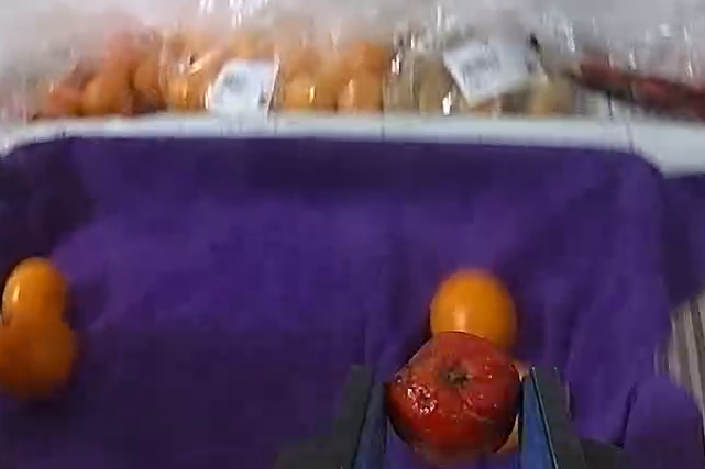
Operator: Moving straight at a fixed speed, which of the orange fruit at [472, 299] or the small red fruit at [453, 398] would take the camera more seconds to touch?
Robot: The orange fruit.
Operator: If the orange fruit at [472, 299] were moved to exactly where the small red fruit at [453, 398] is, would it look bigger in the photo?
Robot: Yes.
